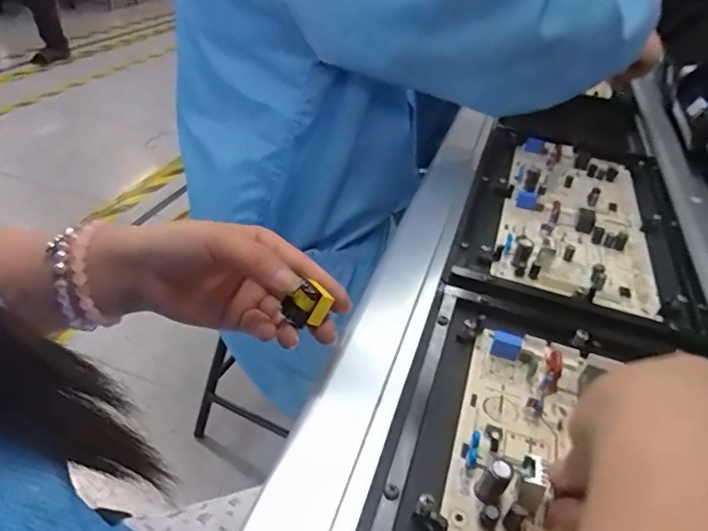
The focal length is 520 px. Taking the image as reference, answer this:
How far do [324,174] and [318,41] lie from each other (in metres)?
0.162

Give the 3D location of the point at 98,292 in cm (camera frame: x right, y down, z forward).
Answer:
(-16.1, 1.7, 32.6)

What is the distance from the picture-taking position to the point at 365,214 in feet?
2.291

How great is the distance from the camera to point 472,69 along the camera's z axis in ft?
1.744

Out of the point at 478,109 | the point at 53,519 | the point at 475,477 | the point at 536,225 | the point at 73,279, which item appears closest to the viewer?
the point at 53,519

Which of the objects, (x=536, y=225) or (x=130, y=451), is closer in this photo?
(x=130, y=451)

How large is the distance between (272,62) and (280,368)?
429mm

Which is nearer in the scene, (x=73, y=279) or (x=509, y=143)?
(x=73, y=279)

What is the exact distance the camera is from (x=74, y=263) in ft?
1.034

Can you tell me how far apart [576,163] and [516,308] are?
0.998 feet

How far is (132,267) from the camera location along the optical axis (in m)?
0.319

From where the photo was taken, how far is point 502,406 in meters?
0.307

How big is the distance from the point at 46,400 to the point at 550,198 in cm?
45.9

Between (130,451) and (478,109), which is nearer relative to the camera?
(130,451)

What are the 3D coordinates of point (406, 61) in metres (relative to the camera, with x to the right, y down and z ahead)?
(0.053, -0.207, 0.522)

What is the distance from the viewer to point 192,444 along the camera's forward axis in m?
1.090

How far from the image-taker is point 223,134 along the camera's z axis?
2.074 ft

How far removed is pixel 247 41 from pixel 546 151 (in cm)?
37.5

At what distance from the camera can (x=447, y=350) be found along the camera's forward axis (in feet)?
1.125

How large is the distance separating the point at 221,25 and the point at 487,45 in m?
0.300

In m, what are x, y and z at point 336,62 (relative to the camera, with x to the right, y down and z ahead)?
(-0.019, -0.221, 0.561)

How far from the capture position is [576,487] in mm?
227

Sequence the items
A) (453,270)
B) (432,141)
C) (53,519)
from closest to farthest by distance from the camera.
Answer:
(53,519) → (453,270) → (432,141)
